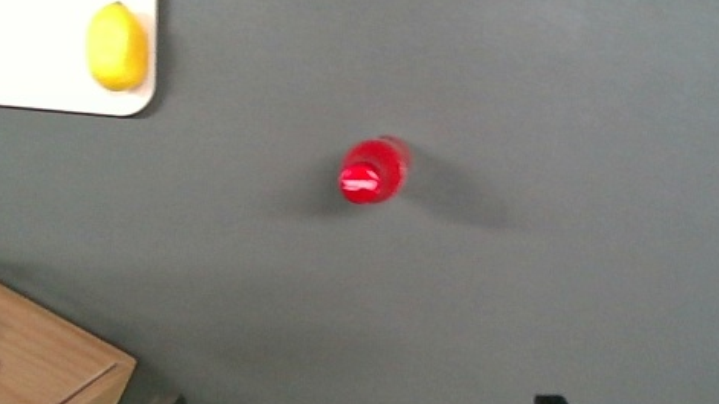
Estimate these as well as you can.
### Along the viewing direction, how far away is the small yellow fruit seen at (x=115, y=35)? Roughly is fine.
21 inches

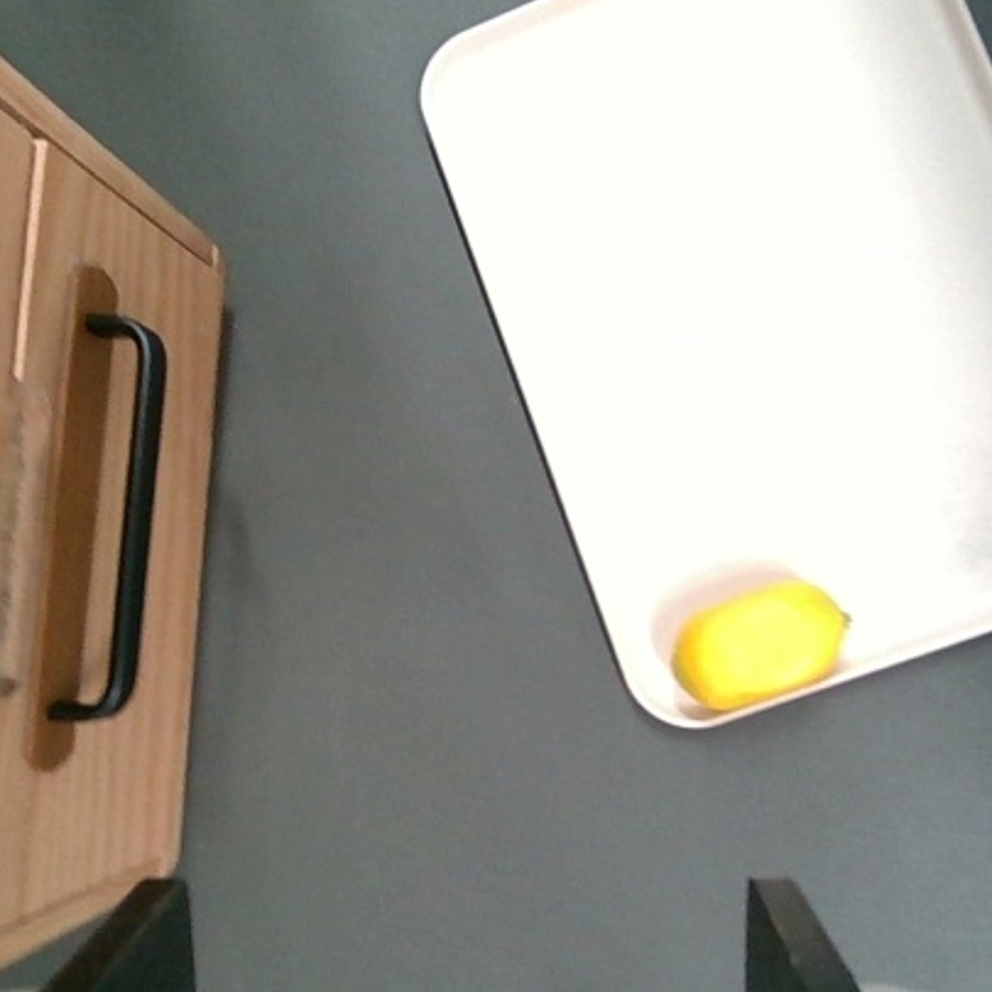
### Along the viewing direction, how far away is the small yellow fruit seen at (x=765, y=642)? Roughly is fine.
17 inches

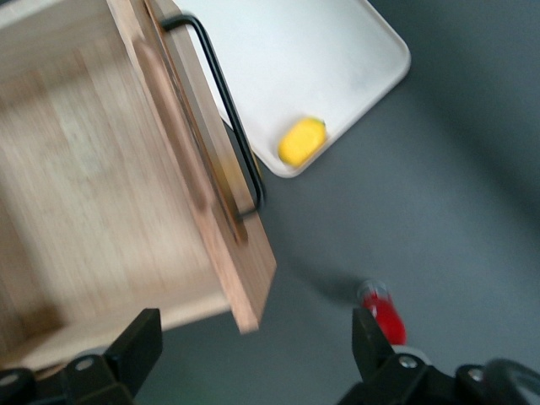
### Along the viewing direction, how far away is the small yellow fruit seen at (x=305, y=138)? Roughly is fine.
18 inches

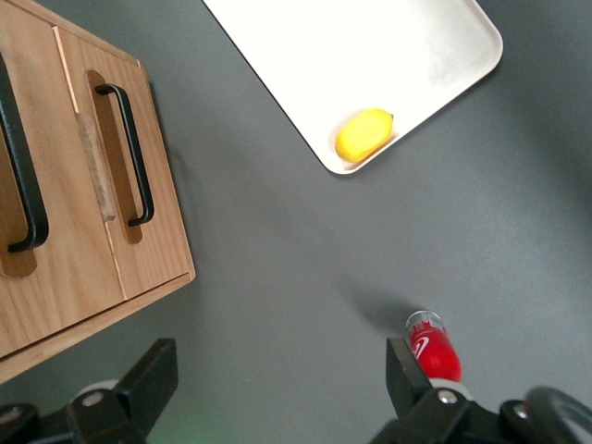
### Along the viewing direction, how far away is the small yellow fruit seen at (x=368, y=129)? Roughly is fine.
17 inches

